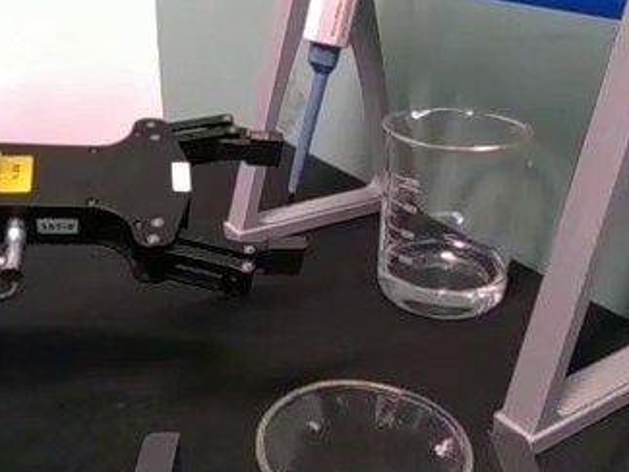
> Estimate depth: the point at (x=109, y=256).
56.4 cm.
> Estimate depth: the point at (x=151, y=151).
36.5 cm.
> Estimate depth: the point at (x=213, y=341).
46.3 cm.
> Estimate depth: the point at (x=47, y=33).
101.1 cm.
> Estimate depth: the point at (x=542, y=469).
37.2 cm.
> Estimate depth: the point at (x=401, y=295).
50.4 cm.
